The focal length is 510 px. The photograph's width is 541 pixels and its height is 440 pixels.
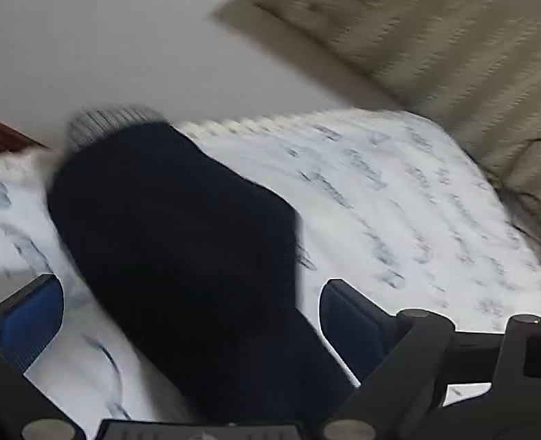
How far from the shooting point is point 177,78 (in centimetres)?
61.8

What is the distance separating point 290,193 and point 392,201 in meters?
0.105

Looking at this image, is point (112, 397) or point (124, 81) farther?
point (124, 81)

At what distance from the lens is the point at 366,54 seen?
0.591m

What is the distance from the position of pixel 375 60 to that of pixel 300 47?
9.5cm

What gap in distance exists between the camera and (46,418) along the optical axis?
0.063 meters

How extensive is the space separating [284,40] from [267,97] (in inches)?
3.33

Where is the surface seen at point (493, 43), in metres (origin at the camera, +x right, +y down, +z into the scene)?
(0.293, -0.215, 0.586)

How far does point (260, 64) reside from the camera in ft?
2.006

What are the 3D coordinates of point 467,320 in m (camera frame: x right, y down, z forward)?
(0.144, 0.074, 0.348)

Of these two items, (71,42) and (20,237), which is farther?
(71,42)

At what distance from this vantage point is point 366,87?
2.126 ft

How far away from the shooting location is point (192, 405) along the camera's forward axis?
16.7 centimetres

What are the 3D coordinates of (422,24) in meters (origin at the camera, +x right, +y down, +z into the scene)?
(0.188, -0.228, 0.564)

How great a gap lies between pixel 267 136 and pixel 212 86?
13.88 inches

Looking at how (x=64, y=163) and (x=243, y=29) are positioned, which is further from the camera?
(x=243, y=29)

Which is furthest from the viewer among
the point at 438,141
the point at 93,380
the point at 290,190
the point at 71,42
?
the point at 71,42

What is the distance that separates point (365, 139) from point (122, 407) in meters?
0.286

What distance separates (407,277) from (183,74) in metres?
0.419

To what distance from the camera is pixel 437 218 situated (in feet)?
1.279

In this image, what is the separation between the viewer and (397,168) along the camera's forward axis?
15.13 inches

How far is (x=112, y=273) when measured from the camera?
17.0 centimetres

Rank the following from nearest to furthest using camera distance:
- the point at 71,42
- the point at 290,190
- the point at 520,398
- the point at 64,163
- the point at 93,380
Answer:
the point at 520,398, the point at 93,380, the point at 64,163, the point at 290,190, the point at 71,42
